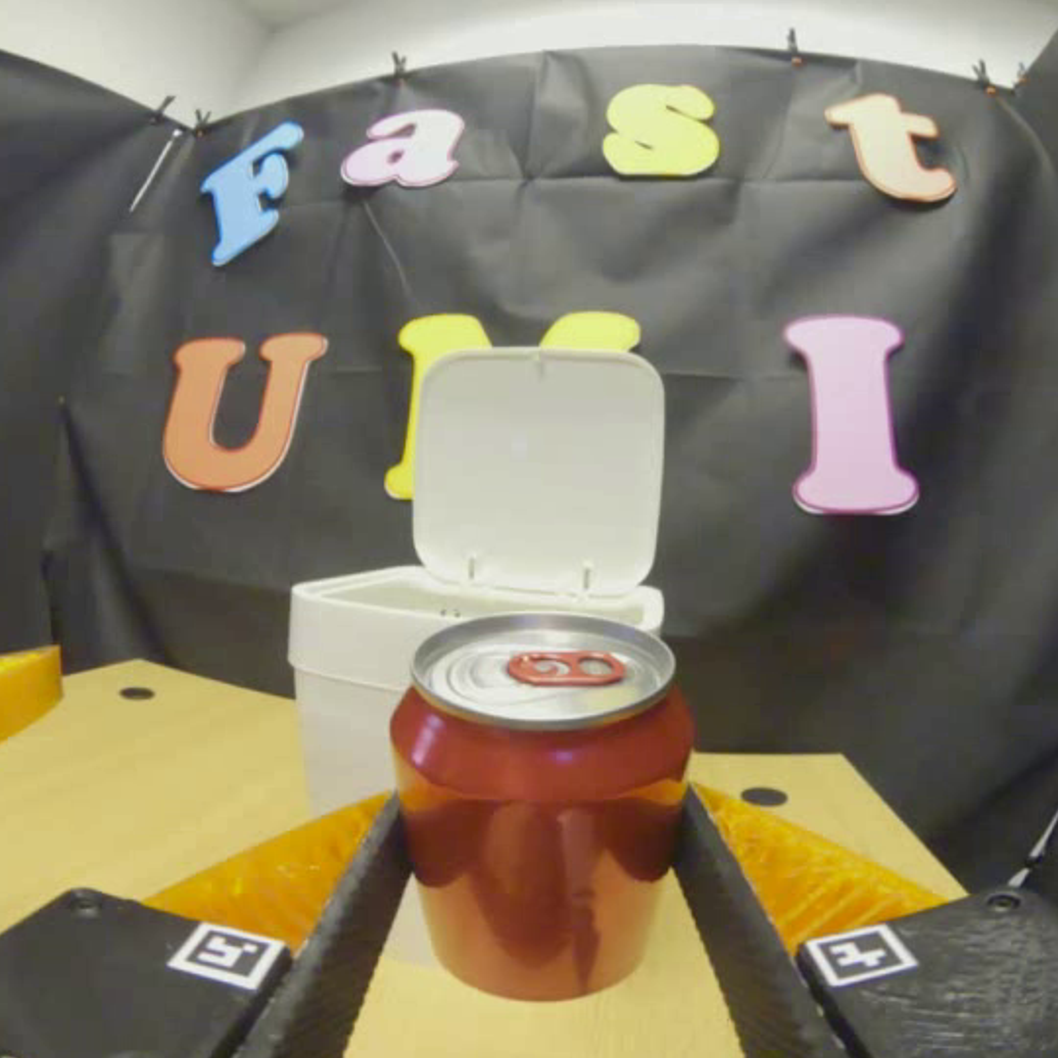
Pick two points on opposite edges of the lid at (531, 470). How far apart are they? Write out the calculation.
Real size ≈ 19.4 cm
Edge pixels: (415, 465), (662, 476)
Size in pixels = √((662 - 415)² + (476 - 465)²) = 247 px
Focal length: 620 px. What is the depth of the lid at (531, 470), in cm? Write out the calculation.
Distance from the camera = focal length · real size / size in pixels = 620 · 19.4 / 247 = 48.7 cm
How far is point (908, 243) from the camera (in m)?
0.715
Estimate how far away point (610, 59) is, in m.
0.857
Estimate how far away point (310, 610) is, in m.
0.308
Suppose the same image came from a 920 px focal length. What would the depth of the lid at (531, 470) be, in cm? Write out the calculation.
Distance from the camera = focal length · real size / size in pixels = 920 · 19.4 / 247 = 72.3 cm
